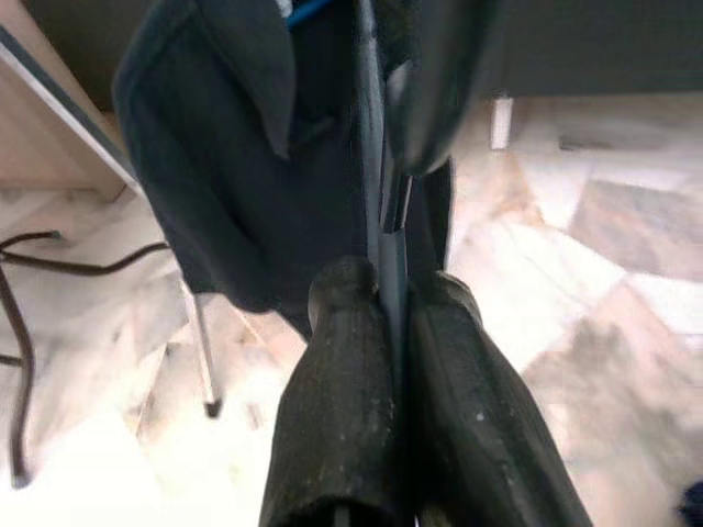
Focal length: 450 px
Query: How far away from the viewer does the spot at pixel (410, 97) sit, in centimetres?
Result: 6.4 centimetres
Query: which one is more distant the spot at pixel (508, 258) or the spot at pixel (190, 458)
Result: the spot at pixel (508, 258)
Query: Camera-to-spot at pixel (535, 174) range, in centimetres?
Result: 110.8 centimetres
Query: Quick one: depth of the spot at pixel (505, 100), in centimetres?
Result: 105.6 centimetres
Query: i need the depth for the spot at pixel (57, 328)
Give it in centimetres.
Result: 106.4 centimetres
